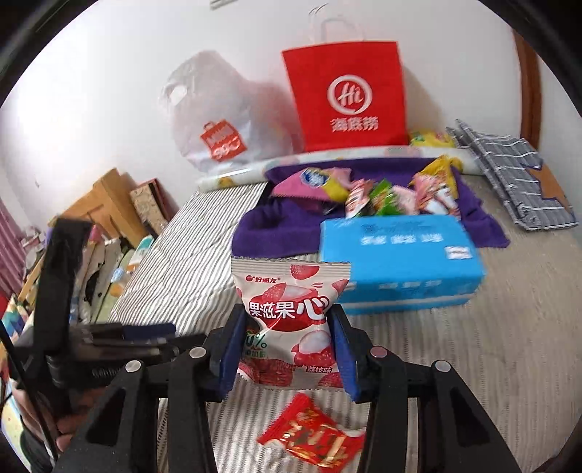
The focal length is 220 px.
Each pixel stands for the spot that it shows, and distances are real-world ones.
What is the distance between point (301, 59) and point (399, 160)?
0.894 ft

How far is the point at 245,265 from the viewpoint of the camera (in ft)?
0.364

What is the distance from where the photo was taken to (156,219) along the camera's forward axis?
768 mm

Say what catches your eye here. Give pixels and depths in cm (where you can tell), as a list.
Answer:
- red paper bag [346, 98]: 35.6 cm
- folded grey checked cloth [517, 175]
- blue tissue pack [397, 262]: 17.0 cm
- white plastic bag [218, 120]: 39.0 cm
- purple towel [287, 222]
- small red snack packet [313, 440]: 11.5 cm

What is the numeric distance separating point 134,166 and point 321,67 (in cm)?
76.8

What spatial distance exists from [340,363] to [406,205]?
0.870ft

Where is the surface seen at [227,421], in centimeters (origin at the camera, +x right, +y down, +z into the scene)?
(-5.3, 15.2, 15.5)

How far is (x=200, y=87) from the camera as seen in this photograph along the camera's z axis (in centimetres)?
31.8

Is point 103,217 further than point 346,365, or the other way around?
point 103,217

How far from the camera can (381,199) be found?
251 mm

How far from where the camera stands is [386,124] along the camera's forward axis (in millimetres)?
370

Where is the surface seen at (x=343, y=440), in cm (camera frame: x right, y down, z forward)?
(3.9, 13.0, 11.1)

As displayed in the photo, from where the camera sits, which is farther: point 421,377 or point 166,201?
point 166,201

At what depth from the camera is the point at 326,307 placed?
103 millimetres

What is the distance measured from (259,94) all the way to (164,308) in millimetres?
465

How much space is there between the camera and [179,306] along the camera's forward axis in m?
0.268

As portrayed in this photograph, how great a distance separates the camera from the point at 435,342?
0.529 ft

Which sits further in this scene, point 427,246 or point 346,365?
point 427,246
